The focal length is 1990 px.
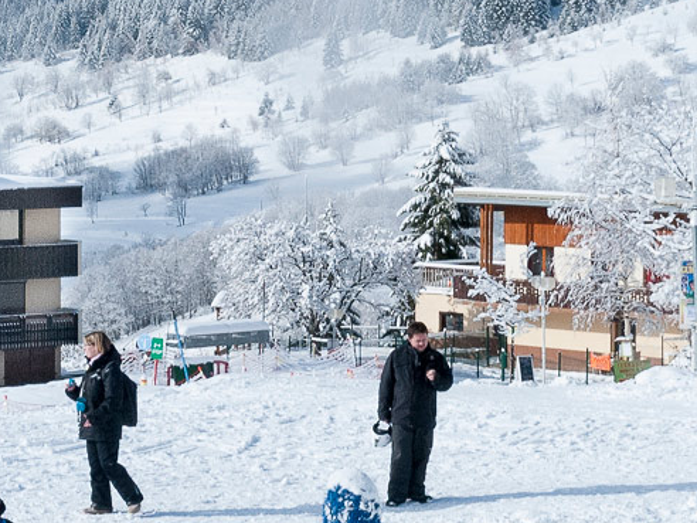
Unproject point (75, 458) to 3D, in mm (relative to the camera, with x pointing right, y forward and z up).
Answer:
(-2802, 21342, -2052)

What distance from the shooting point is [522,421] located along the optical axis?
899 inches

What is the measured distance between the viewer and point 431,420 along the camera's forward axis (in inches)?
700

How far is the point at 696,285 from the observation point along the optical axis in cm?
3118

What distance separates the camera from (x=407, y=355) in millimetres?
17273

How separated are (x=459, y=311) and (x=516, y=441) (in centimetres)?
4983

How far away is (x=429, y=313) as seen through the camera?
7444 centimetres

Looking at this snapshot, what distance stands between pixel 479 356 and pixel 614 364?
1288cm

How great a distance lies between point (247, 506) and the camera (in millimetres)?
18050

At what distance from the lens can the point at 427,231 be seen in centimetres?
7900

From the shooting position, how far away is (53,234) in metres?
65.4

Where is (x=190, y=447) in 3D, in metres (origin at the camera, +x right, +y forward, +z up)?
(-1.66, 21.73, -1.98)

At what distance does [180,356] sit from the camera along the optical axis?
2208 inches

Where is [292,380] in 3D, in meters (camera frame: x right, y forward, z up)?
(-0.74, 27.61, -1.63)

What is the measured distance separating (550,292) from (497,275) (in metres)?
6.96

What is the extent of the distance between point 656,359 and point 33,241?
20875mm
